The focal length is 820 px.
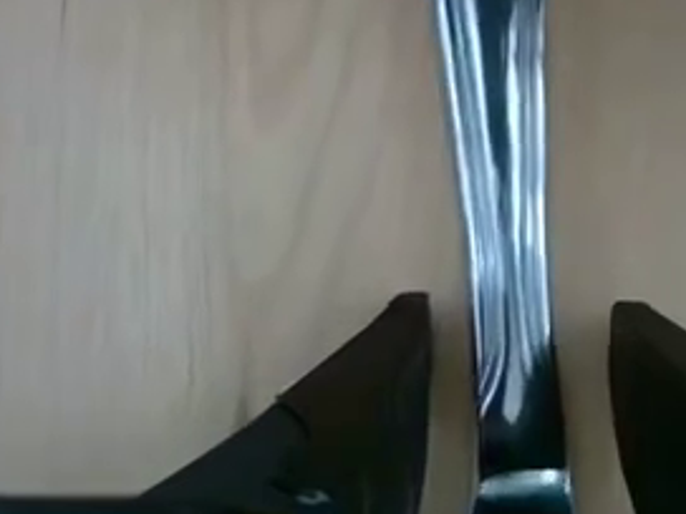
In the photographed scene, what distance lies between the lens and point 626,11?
115mm

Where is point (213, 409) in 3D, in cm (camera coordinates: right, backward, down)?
(-1.6, -10.8, 1.9)

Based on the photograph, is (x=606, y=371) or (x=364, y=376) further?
(x=606, y=371)

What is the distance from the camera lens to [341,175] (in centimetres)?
11.3

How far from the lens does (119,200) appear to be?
11.2cm

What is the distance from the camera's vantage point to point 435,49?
115 mm

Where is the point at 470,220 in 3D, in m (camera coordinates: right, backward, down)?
(0.018, -0.111, -0.005)

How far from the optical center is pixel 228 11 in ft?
0.380

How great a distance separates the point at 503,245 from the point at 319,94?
0.033 m

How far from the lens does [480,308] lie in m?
0.109

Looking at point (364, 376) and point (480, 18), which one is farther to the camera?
point (480, 18)

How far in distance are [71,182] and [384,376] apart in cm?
5.5

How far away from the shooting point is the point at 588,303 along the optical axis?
0.363 feet

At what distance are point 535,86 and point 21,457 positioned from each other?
0.083 m

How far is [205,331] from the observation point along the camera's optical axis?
11.0 cm

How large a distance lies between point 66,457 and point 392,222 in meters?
0.051

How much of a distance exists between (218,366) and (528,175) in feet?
0.160

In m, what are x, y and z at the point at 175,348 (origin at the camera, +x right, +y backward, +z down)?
(-0.021, -0.110, 0.012)

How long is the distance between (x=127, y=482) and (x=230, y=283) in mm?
28

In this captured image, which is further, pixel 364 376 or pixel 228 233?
pixel 228 233

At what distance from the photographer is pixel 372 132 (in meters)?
0.114
